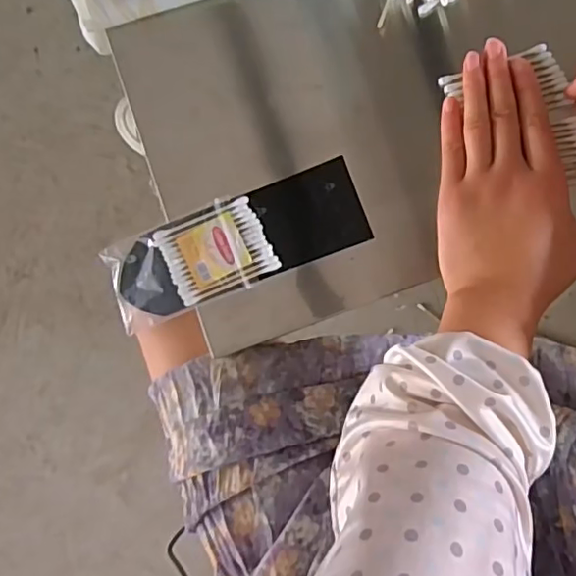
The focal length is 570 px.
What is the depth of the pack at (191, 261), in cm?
39.3
